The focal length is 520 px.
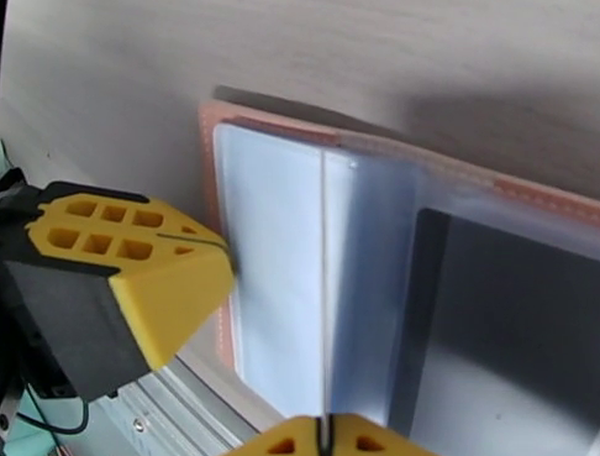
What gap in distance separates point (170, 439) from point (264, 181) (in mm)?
215

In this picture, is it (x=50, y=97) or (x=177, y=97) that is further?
(x=50, y=97)

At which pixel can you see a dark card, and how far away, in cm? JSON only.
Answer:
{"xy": [535, 331], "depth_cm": 10.0}

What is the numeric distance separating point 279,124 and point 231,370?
0.109 metres

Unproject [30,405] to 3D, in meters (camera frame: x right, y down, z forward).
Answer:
(-0.399, 0.268, 0.650)

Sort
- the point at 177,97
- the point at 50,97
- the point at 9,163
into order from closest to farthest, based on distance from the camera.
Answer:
the point at 177,97
the point at 50,97
the point at 9,163

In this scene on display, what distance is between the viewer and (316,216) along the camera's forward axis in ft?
0.424

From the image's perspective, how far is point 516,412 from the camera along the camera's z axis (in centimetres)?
10.8

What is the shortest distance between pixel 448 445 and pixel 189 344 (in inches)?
5.39

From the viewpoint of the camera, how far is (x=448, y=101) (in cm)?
10.7

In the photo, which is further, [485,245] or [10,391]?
[10,391]

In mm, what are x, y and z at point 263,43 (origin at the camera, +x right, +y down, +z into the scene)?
(-11, -52, 143)

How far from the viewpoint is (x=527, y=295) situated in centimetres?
10.0

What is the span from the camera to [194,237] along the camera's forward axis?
160mm

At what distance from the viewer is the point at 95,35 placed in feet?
0.729

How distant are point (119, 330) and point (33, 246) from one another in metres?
0.035

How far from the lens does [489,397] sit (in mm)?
113

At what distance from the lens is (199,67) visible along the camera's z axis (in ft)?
0.552
